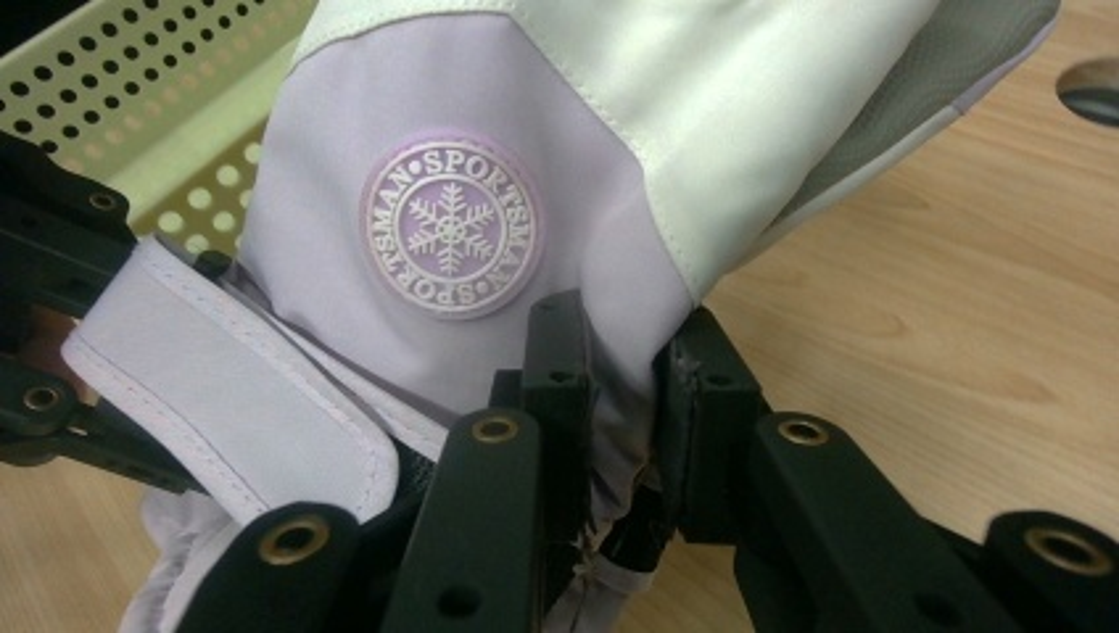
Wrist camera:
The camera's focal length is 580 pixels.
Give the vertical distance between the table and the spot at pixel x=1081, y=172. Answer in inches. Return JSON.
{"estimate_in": 0.0}
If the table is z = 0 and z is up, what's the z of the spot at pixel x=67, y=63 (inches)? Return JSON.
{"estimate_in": 2.5}
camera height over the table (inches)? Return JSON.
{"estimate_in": 8.5}
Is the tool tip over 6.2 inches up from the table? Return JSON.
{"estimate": false}
